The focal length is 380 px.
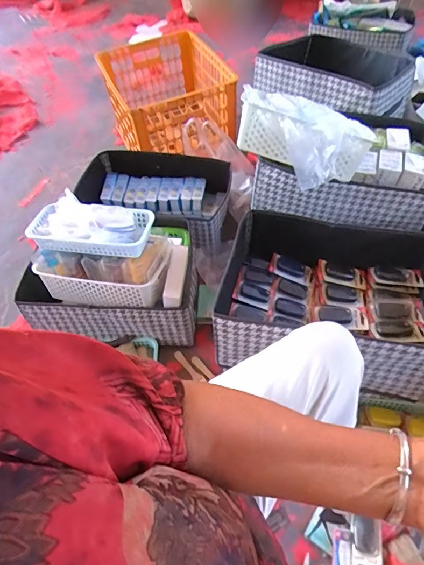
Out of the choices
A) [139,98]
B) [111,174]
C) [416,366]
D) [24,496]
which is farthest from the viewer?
[139,98]

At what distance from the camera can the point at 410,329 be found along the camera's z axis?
753 millimetres

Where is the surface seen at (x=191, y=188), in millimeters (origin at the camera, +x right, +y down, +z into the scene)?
(-66, -301, 1224)

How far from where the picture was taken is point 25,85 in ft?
6.589

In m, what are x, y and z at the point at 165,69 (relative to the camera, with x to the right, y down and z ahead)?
(-0.209, -0.957, 1.711)

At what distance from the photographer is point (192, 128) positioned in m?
1.370

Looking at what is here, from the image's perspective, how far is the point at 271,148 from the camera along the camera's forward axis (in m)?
0.805

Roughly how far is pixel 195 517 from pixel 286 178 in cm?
79.0

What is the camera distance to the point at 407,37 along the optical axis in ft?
5.372

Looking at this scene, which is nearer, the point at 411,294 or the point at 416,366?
the point at 416,366

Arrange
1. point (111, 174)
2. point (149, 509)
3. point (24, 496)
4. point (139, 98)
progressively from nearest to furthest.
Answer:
point (24, 496) < point (149, 509) < point (111, 174) < point (139, 98)

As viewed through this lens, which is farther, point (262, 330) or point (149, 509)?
point (262, 330)

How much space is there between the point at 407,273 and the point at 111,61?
61.26 inches

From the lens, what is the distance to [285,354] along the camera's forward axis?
1.630 ft

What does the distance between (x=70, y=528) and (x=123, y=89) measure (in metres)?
1.913

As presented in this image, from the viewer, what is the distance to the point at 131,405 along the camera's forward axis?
0.262m

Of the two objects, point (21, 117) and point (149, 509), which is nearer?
point (149, 509)

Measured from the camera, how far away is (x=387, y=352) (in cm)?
63.6

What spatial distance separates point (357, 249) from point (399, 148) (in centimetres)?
27.3

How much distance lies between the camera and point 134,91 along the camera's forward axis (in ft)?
5.768

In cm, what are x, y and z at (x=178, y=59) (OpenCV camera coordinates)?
(-14.8, -97.9, 167.9)

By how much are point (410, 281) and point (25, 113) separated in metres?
1.887

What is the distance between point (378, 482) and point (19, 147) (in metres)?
1.793
